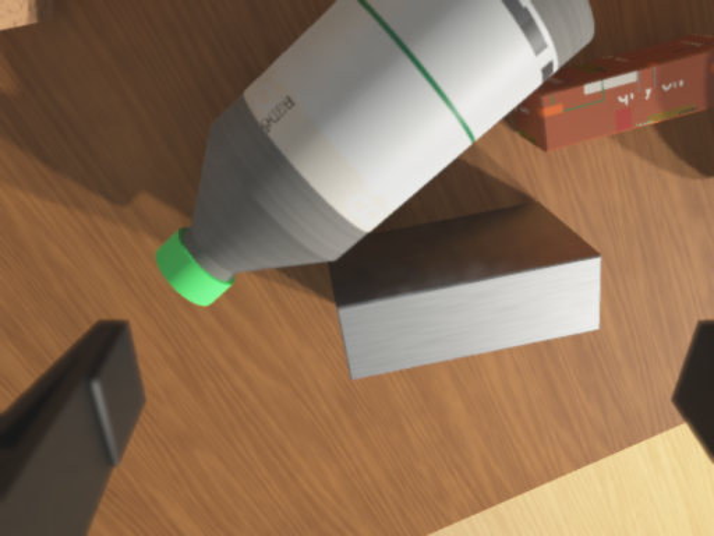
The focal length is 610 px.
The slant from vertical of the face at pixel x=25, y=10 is 0°.
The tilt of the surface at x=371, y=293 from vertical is 1°.
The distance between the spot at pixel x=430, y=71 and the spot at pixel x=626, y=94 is 9.7 centimetres.
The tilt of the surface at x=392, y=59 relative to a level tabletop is 24°.
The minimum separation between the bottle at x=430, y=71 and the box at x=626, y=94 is 0.8 centimetres.
